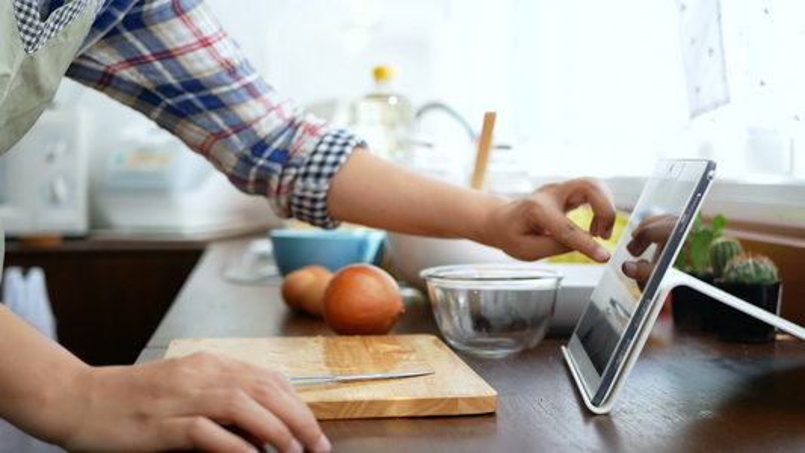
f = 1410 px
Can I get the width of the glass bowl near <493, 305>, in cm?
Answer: 12 centimeters
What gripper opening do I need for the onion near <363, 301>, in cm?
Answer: 8 centimeters
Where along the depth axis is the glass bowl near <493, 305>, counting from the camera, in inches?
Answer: 54 inches
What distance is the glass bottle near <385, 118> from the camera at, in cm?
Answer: 277 centimeters
